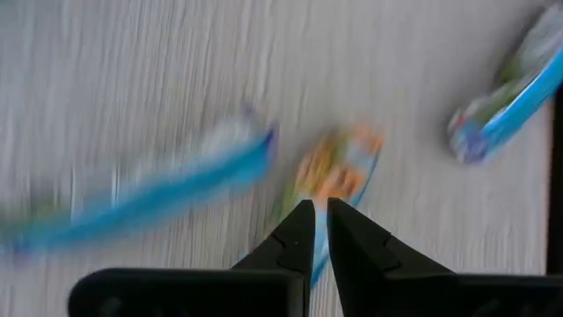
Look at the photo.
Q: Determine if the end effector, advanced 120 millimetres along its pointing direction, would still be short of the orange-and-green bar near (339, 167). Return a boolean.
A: False
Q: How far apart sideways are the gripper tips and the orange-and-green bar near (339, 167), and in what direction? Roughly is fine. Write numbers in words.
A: Twenty-four millimetres right.
